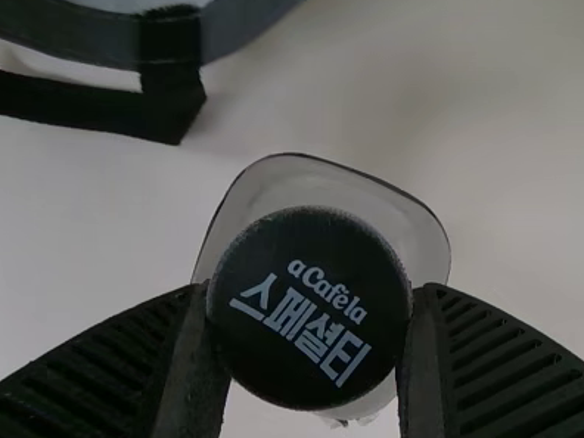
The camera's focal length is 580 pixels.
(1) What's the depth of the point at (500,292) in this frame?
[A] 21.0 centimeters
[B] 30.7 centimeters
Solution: B
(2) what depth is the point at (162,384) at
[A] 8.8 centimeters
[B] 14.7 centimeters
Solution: A
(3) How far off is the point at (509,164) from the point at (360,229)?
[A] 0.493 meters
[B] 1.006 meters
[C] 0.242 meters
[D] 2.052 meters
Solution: C
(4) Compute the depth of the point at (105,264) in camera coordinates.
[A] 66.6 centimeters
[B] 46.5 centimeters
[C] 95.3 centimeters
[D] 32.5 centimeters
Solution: D
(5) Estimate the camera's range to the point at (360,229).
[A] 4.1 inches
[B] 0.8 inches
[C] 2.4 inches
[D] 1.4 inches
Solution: A
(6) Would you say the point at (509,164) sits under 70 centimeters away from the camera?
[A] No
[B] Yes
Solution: B
